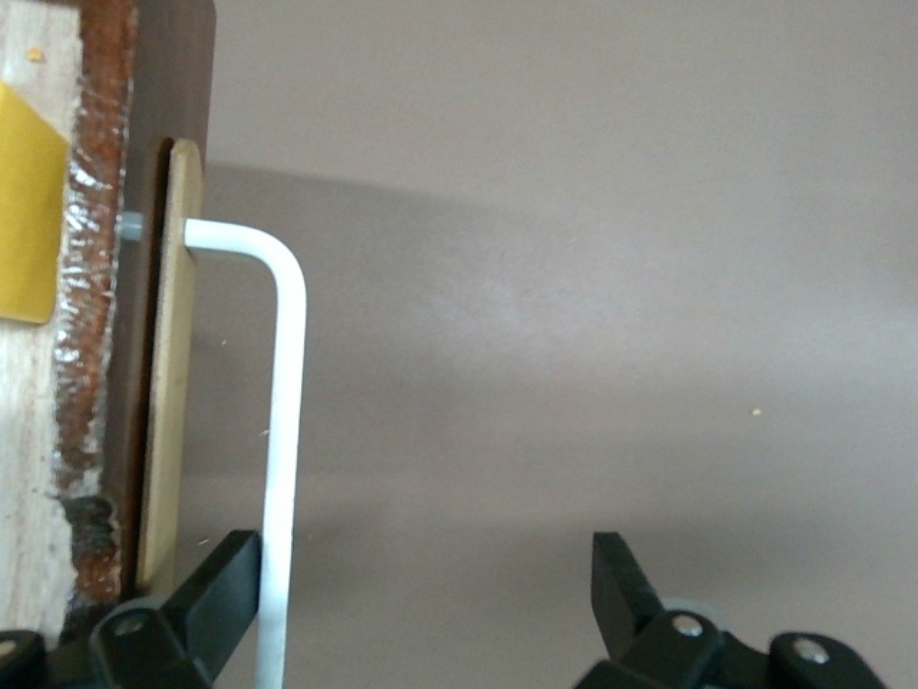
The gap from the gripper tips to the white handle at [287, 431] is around 6.1 centimeters.
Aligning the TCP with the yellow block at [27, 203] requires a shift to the left.
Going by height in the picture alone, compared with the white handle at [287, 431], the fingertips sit lower.
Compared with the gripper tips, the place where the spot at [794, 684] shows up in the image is lower.
